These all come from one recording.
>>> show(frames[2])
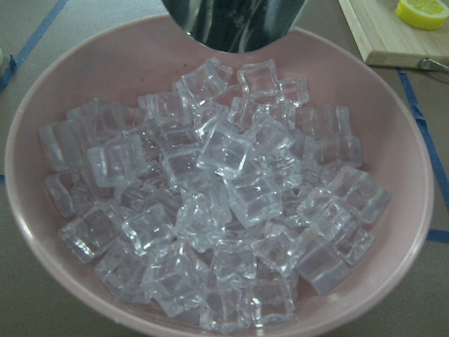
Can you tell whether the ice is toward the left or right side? left
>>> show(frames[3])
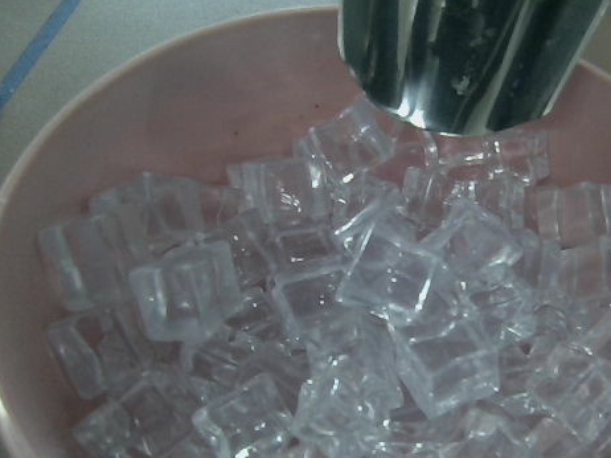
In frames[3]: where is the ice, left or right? left
